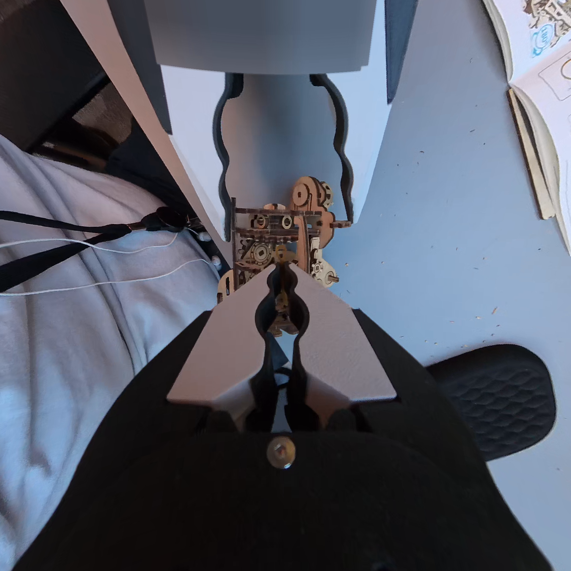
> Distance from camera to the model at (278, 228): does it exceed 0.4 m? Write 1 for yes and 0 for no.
0
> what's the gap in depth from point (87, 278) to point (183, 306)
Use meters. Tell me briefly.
Close to 0.054 m.
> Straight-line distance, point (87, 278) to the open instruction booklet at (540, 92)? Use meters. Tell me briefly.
My estimate is 0.362 m.
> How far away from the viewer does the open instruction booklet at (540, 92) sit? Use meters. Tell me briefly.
Looks like 0.166 m.
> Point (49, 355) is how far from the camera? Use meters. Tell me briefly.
That's 0.164 m.
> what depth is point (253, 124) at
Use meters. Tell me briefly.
I'd say 0.186 m.
